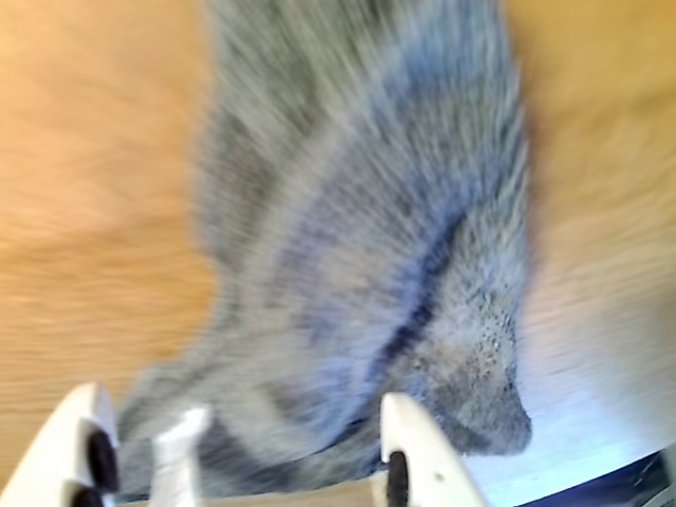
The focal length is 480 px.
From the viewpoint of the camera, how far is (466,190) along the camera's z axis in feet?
0.366

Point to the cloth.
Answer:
[359,243]

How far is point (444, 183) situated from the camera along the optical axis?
110 millimetres
